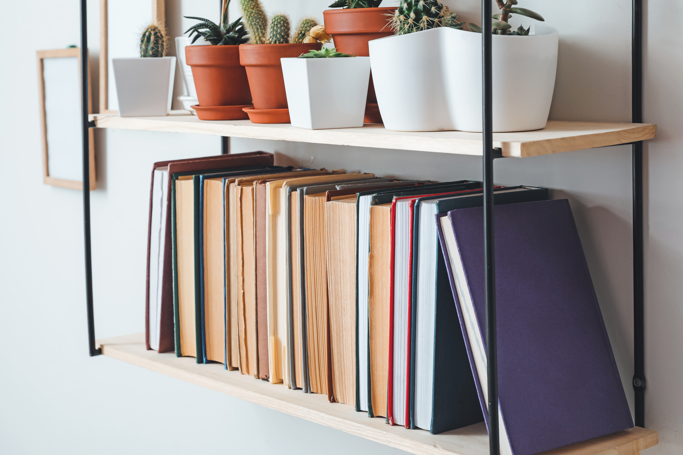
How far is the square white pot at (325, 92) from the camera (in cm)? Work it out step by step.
Opposite edges: (284, 88), (367, 88)
Physical size ≈ 8.2 cm
Size in the image = 367 - 284 = 83 px
Focal length ≈ 1570 px
Depth = focal length × physical size / size in the image = 1570 × 8.2 / 83 = 155.1 cm
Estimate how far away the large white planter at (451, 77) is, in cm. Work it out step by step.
Opposite edges: (372, 82), (555, 75)
Physical size ≈ 16.9 cm
Size in the image = √((555 - 372)² + (82 - 75)²) = 183 px
Depth = focal length × physical size / size in the image = 1570 × 16.9 / 183 = 145.0 cm
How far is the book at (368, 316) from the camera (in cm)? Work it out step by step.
Opposite edges: (466, 179), (369, 416)
Physical size ≈ 25.2 cm
Size in the image = √((466 - 369)² + (416 - 179)²) = 256 px
Depth = focal length × physical size / size in the image = 1570 × 25.2 / 256 = 154.5 cm
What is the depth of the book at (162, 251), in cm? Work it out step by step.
Opposite edges: (252, 151), (147, 349)
Physical size ≈ 25.0 cm
Size in the image = √((252 - 147)² + (349 - 151)²) = 224 px
Depth = focal length × physical size / size in the image = 1570 × 25.0 / 224 = 175.2 cm
